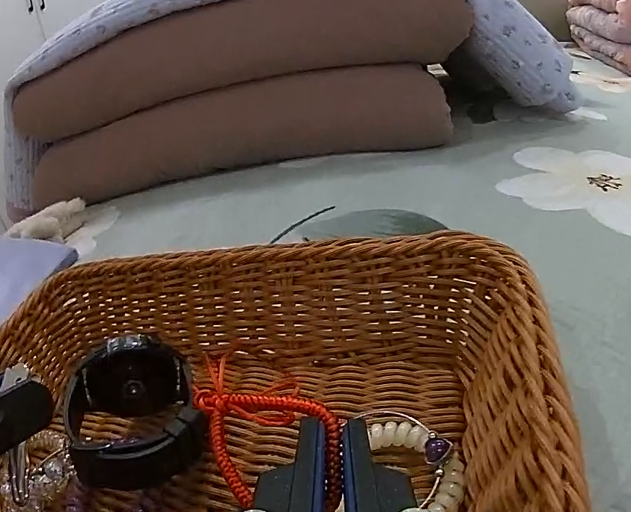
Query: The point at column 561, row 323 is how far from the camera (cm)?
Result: About 23.0 centimetres.
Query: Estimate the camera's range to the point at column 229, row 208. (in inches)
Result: Estimated at 18.4 inches.
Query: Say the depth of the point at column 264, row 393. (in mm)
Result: 216 millimetres.
